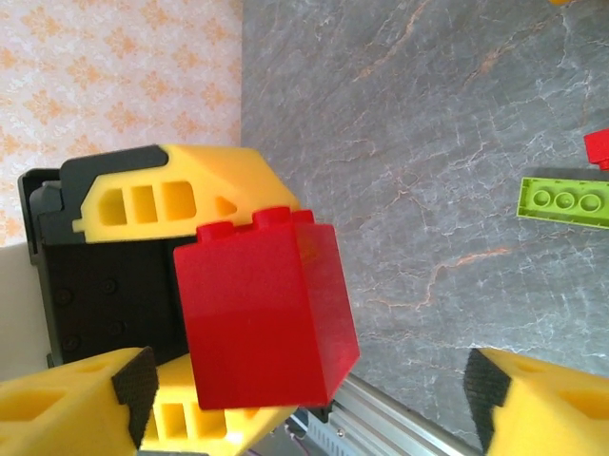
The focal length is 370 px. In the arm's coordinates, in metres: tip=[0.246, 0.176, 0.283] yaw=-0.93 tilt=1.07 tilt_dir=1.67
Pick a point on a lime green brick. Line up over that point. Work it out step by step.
Lime green brick: at (566, 199)
Where the gripper would land: (309, 364)
Error right in the image ~ -0.048 m, after correcting for the viewing angle (in raw pixels, the point is right of the landing spot)
Error up in the image ~ 0.056 m
Image right, in the arm's axes = (cos(yaw), sin(yaw)) = (cos(-0.93), sin(-0.93)) = (0.598, -0.802)
Image up, in the arm's axes = (-sin(yaw), cos(yaw)) = (0.802, 0.598)
Move = error right * image right + error up * image up = -0.048 * (0.598, -0.802) + 0.056 * (0.802, 0.598) = (0.016, 0.072) m
Target = tip + move = (0.246, 0.176) + (0.016, 0.072) = (0.262, 0.248) m
Distance to move = sqrt(0.016**2 + 0.072**2) = 0.074 m
Lined up already (within 0.02 m)? 0.074 >= 0.02, so no
